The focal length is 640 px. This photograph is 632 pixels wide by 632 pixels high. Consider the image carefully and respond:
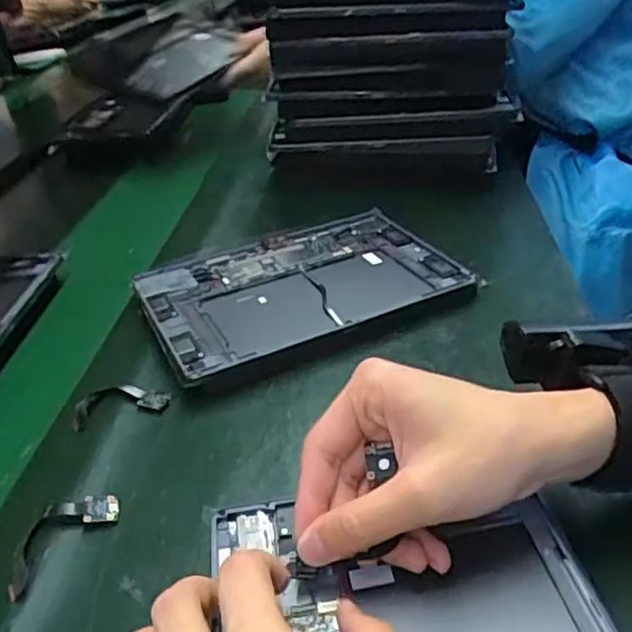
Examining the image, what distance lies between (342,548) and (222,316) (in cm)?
26.9

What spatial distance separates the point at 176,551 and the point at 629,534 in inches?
9.74

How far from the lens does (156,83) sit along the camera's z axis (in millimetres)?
890

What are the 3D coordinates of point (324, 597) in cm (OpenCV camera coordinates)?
(0.4, 13.0, 29.4)

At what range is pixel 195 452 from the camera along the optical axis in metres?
0.413

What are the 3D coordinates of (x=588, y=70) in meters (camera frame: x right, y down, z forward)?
(0.358, -0.322, 0.838)

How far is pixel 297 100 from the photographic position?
722 millimetres

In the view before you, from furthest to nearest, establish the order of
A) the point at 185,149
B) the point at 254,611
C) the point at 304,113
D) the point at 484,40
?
the point at 185,149 > the point at 304,113 > the point at 484,40 > the point at 254,611

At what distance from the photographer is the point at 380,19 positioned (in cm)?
65.4

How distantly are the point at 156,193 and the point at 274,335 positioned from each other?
0.388 m

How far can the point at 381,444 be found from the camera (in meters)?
0.312

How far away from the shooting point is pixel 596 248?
0.894 meters

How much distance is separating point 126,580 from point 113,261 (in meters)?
0.386

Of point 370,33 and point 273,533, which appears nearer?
point 273,533

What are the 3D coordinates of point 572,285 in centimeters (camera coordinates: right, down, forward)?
(21.6, -2.6, 53.8)

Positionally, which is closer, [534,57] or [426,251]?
[426,251]

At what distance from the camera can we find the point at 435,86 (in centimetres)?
68.3

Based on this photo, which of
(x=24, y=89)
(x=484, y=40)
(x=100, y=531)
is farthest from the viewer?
(x=24, y=89)

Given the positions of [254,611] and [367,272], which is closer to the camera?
[254,611]

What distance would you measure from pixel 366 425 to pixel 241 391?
0.172 m

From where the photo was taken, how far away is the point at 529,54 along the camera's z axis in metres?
0.800

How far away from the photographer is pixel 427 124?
27.99 inches

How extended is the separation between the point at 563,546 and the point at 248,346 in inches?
10.01
